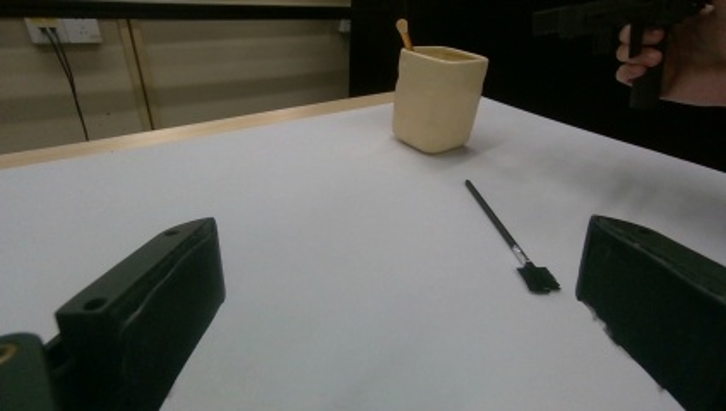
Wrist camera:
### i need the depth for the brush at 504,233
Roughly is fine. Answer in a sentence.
The brush at 504,233 sits 32cm from the camera.

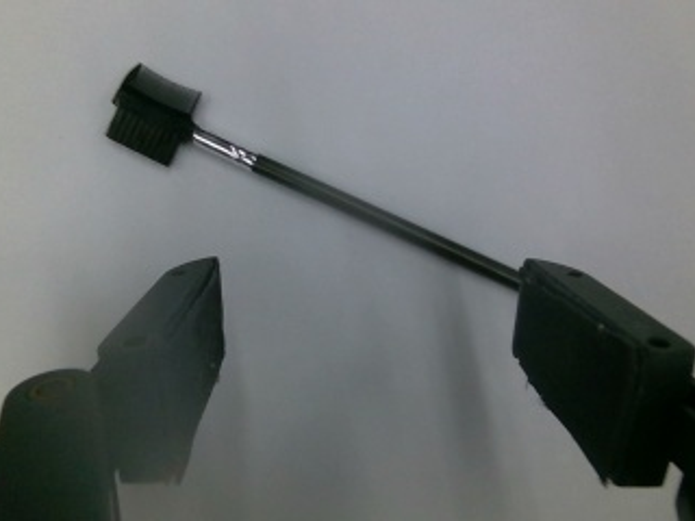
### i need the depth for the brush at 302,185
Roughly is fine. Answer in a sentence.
The brush at 302,185 sits 14cm from the camera.

